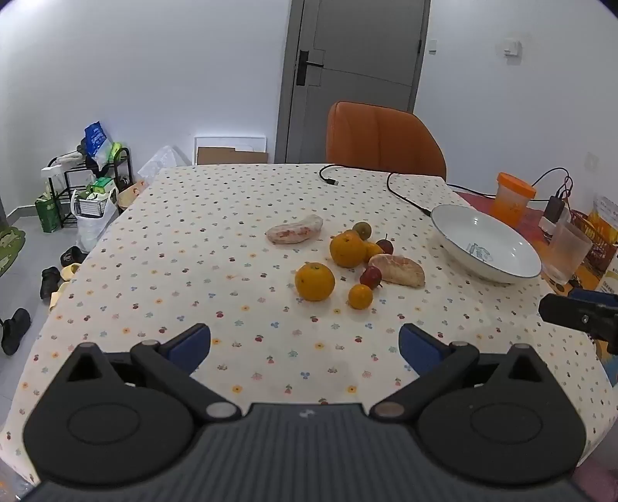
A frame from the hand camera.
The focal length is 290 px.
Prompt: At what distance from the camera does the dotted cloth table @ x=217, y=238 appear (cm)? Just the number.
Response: 36.2

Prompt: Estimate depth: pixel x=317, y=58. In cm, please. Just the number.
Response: 143.6

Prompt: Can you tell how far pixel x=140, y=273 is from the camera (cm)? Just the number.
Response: 28.7

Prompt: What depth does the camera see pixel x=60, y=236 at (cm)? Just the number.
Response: 152.4

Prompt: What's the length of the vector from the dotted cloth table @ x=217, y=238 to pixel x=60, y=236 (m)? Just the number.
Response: 2.046

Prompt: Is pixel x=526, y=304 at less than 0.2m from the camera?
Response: no

